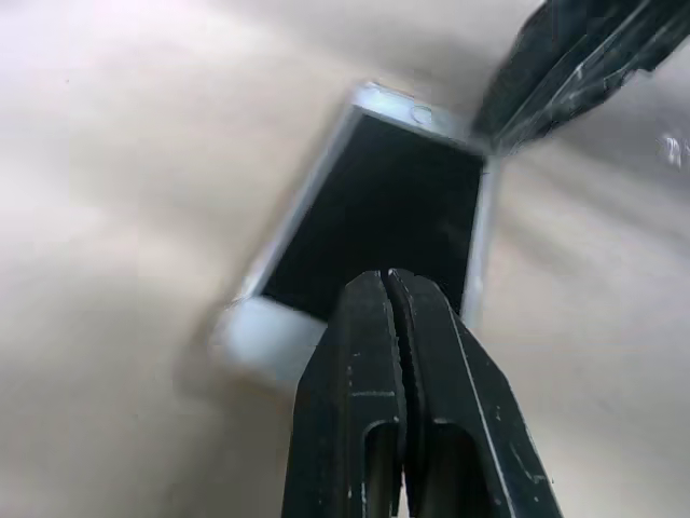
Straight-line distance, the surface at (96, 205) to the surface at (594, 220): 0.159 meters.
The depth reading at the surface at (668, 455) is 0.101 meters.
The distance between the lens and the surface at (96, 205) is 0.117 meters.
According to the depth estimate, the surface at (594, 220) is 0.147 meters from the camera.
